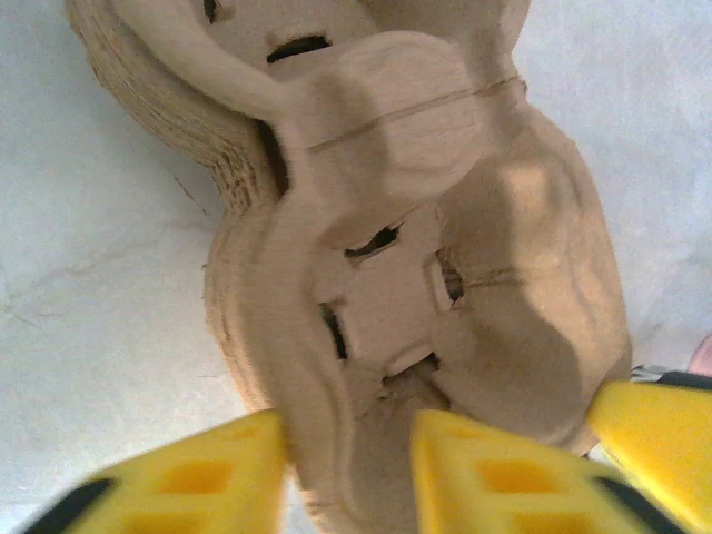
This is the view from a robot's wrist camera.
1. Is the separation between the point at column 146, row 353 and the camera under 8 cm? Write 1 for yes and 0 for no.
0
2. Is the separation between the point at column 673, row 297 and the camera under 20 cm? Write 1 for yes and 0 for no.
0
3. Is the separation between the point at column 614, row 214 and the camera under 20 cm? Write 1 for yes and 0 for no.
0
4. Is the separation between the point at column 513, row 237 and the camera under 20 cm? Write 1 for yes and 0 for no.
1
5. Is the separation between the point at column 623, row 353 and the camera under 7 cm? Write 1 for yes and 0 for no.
0
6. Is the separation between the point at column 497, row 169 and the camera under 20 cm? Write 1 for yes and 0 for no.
1
